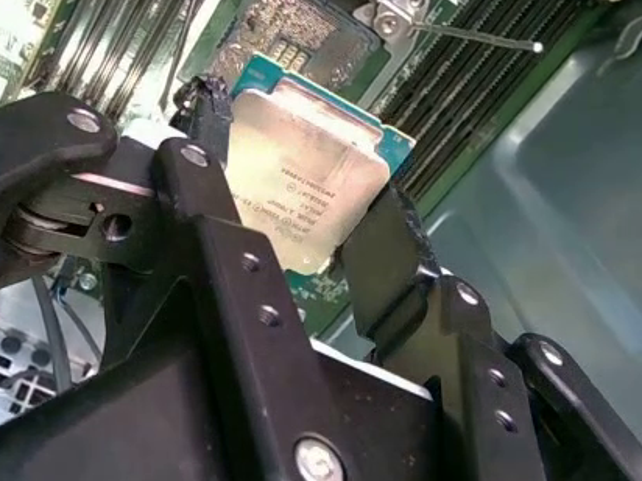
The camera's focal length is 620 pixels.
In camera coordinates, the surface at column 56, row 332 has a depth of 248 mm.
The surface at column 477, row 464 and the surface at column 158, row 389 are 41 mm apart.
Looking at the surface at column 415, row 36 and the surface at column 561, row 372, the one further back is the surface at column 415, row 36.
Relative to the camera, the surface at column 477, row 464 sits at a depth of 80 mm.
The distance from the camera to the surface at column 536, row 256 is 216 mm.
